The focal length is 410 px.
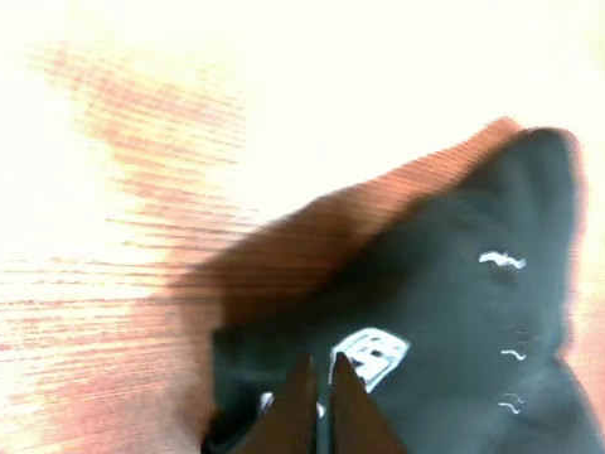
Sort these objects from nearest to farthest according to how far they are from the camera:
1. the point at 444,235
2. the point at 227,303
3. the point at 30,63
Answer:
the point at 30,63
the point at 227,303
the point at 444,235

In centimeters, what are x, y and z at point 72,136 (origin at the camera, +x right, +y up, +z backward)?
(-5.5, 2.2, -10.1)

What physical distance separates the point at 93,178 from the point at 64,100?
0.02m

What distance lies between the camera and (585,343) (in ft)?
1.27

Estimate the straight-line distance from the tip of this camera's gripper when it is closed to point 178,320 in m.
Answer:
0.06

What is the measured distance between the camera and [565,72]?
8.85 inches

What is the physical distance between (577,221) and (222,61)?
21.8cm

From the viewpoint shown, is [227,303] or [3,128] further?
[227,303]

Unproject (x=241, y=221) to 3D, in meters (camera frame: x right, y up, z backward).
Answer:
(-0.019, 0.002, -0.133)

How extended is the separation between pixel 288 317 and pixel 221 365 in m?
0.03

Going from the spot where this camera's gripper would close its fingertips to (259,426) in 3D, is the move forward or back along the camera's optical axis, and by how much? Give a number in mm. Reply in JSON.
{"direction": "back", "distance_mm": 33}

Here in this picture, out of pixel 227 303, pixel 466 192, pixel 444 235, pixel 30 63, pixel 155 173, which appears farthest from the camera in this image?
pixel 466 192

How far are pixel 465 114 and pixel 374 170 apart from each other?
6.0cm

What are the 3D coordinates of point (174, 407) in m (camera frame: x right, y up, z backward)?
(-0.042, -0.060, -0.137)

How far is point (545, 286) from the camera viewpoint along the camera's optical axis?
212mm

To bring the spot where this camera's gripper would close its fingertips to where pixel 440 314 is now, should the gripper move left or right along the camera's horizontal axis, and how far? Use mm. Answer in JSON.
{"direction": "right", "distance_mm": 50}

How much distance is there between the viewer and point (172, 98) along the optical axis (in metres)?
0.11

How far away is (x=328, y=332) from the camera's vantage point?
0.430 ft

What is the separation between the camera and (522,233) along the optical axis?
195 millimetres

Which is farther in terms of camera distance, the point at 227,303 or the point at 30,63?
the point at 227,303

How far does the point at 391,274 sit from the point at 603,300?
1.156 feet

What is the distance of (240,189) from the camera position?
0.426 ft

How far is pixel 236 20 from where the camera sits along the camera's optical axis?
0.377ft

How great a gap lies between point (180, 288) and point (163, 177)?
0.113ft

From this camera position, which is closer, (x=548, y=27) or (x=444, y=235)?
(x=444, y=235)

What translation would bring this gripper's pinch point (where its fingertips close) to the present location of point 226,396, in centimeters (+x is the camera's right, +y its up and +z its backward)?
(-3.1, -2.5, -4.8)

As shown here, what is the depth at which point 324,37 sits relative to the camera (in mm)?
132
